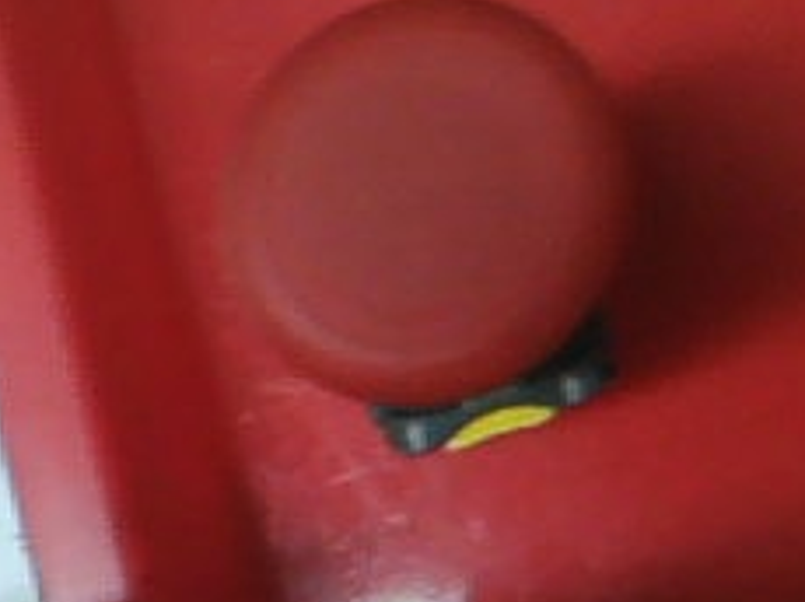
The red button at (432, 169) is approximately 3.7 cm in width.
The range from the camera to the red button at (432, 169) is 15.9 cm.
